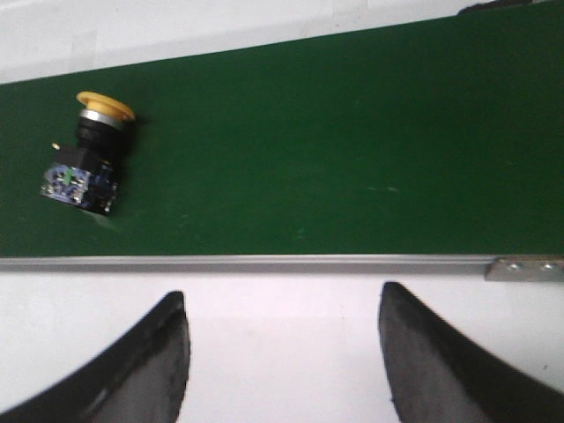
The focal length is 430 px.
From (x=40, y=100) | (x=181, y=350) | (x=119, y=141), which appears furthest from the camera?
(x=40, y=100)

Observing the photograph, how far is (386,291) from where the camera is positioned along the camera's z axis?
11.1cm

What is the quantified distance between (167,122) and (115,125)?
0.04 metres

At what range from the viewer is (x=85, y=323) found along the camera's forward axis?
36.4 cm

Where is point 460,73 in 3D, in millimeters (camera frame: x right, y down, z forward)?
(103, -76, 256)

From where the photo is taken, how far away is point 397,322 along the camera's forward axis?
10.1 centimetres

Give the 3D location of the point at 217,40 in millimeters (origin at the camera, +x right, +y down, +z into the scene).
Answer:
(-63, -150, 401)

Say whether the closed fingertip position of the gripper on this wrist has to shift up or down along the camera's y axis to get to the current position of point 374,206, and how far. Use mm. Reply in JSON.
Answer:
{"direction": "up", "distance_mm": 29}

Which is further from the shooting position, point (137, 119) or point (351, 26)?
point (351, 26)

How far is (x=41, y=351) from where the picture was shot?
0.37m

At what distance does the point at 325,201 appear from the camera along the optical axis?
257 millimetres

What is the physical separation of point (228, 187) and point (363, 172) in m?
0.09

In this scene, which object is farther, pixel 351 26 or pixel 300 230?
pixel 351 26

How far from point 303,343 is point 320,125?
0.15m

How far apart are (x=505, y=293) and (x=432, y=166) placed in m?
0.10

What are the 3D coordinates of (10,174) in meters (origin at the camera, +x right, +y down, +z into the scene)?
(-0.211, -0.022, 0.333)

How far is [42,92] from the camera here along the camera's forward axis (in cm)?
34.9

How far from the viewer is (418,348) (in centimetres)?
8.9

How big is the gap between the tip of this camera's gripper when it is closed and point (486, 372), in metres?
0.06

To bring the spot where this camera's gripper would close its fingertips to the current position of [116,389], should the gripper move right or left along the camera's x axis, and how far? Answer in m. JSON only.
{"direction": "left", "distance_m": 0.028}

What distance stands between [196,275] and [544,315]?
24.3 centimetres

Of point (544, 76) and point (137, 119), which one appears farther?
point (137, 119)

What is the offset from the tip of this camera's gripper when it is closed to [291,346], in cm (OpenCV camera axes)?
(0.3, 7.1, 19.0)

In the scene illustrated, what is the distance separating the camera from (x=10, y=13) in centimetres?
49.8

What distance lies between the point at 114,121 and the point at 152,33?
0.17 metres

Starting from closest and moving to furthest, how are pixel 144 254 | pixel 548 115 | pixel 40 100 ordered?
pixel 548 115, pixel 144 254, pixel 40 100

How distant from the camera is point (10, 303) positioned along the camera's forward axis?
395mm
